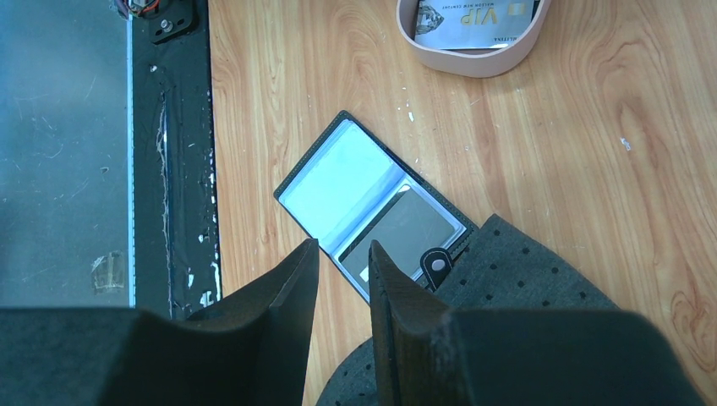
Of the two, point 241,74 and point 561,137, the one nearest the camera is point 561,137.
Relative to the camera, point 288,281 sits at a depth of 99 mm.
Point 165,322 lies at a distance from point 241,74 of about 388 mm.
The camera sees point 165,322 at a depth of 39 mm.
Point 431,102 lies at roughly 299 mm from the camera.
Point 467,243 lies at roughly 269 mm from the camera.
